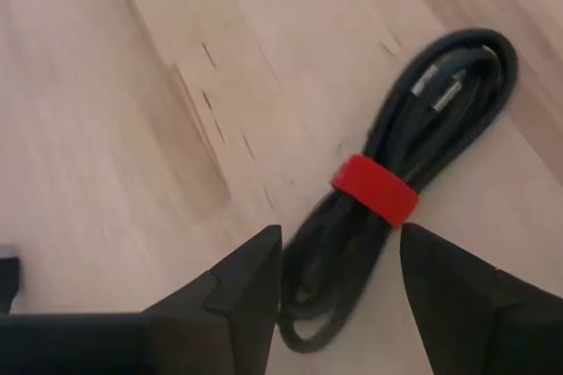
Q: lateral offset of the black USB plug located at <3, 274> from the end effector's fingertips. Something like 15.2 centimeters to the left.
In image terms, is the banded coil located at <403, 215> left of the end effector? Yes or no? no
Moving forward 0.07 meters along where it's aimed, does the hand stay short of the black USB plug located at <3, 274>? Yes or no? no
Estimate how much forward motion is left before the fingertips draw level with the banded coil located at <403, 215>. About 1.1 centimeters along the axis.
